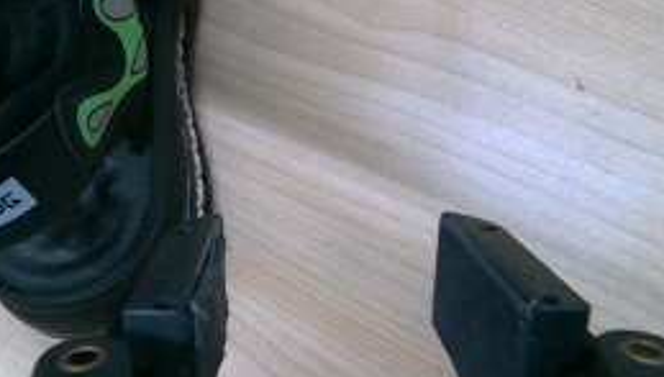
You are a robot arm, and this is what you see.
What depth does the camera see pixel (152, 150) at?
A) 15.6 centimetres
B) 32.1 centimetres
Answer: A)
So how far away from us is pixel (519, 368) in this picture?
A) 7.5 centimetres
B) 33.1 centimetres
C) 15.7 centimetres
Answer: A)
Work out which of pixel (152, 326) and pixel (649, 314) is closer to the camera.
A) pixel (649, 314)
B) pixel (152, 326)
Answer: B)
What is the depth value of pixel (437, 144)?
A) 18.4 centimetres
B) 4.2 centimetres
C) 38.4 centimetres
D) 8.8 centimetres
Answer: A)
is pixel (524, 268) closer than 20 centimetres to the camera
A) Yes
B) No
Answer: A)
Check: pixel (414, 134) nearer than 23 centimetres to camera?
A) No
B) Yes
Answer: B)
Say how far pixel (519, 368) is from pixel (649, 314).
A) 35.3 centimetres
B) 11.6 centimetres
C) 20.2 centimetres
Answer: B)
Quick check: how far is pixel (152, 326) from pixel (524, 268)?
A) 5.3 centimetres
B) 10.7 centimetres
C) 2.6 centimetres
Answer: A)
